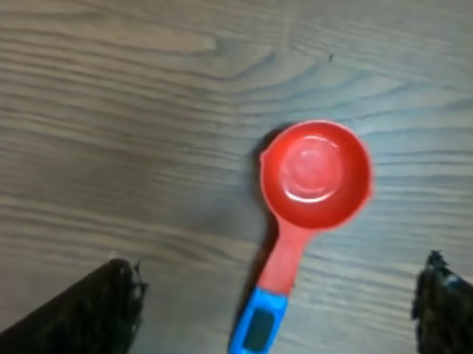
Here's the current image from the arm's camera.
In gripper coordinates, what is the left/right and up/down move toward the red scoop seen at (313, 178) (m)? 0.019 right; 0.071 down
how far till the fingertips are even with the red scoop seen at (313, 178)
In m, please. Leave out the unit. 0.155
